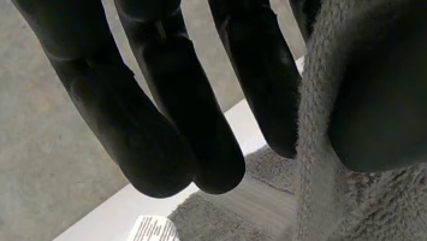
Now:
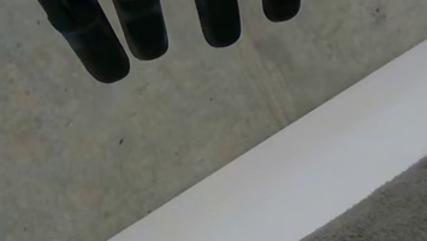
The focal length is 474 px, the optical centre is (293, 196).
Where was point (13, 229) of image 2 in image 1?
[40, 175]
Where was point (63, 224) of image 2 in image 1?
[87, 168]
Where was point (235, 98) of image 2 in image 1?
hidden
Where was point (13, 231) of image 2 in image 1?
[40, 178]
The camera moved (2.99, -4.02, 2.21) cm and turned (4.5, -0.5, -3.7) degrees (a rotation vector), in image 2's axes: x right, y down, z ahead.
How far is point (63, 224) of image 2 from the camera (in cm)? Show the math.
Match in image 1: (87, 168)
Lens distortion: small
Without the rotation = (87, 168) rotated by (-4.5, 0.5, 3.7) degrees = (93, 192)
Parallax in y = 192 - 224 = -32 px
Pixels from centre = 192 - 196 = -4 px
Depth = (focal length * move down - pixels from centre * move ahead) / parallax = (474 * (-4.02) - (-4) * 2.21) / (-32) = (-1905.48 - (-8.84)) / (-32) = -1896.64 / (-32) = 59.3 cm
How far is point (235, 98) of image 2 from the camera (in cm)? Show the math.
Match in image 1: hidden, so can't triangulate
Estimated depth ≈ 65.3 cm
